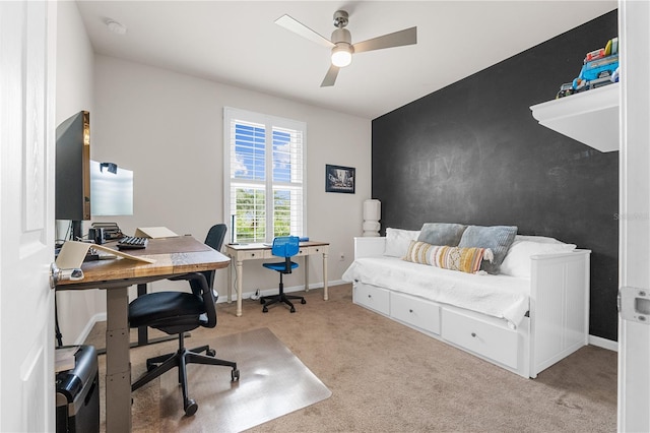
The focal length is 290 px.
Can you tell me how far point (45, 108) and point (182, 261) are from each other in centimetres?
67

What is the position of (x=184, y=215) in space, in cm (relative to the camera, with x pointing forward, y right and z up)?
(330, -163, 1)

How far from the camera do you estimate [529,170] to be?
2.83m

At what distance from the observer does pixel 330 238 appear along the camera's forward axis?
173 inches

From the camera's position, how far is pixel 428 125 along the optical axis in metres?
3.84

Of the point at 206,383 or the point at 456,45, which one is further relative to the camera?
the point at 456,45

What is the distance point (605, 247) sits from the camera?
2.34m

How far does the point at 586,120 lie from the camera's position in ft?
3.74

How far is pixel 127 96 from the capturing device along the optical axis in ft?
9.89

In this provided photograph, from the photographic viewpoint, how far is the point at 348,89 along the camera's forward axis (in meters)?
3.68

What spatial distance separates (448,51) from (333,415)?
10.6 feet

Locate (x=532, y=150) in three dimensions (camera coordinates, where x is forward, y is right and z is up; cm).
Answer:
(281, 204, 64)

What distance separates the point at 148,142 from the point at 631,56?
11.9 feet

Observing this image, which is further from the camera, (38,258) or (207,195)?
(207,195)

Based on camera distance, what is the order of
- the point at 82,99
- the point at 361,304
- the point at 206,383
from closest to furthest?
the point at 206,383 < the point at 82,99 < the point at 361,304

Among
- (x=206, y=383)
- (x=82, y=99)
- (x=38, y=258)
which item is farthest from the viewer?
(x=82, y=99)

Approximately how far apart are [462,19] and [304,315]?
3103 millimetres

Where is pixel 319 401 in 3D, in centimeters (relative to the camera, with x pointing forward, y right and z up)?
(164, -3, -107)

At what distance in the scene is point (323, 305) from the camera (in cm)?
340

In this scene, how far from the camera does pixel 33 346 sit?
0.53 meters

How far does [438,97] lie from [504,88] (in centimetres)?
83

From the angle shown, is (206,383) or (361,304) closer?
(206,383)

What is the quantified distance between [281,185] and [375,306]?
200 cm
